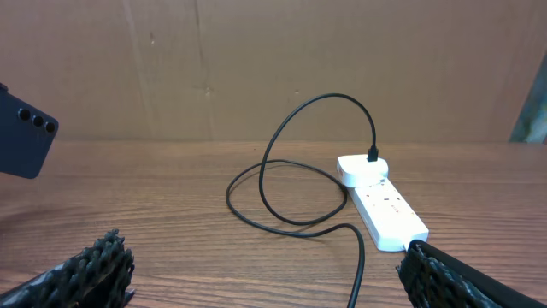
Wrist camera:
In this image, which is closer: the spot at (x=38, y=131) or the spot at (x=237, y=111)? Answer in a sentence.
The spot at (x=38, y=131) and the spot at (x=237, y=111) differ in depth, and the closer of them is the spot at (x=38, y=131).

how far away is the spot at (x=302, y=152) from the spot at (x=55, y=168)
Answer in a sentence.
The distance separating the spot at (x=55, y=168) and the spot at (x=302, y=152) is roughly 49.0 cm.

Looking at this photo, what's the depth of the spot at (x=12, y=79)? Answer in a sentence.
The depth of the spot at (x=12, y=79) is 61.3 cm.

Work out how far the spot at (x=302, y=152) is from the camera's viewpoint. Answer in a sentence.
Looking through the camera, the spot at (x=302, y=152) is about 57.3 cm away.

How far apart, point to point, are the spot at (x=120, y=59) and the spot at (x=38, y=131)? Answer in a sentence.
Going straight from the spot at (x=120, y=59) to the spot at (x=38, y=131) covers 32.0 cm.

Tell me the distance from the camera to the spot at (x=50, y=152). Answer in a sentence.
Measured from the camera, the spot at (x=50, y=152) is 60.8 cm away.

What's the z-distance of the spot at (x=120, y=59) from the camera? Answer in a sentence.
The spot at (x=120, y=59) is at a depth of 57.2 cm.

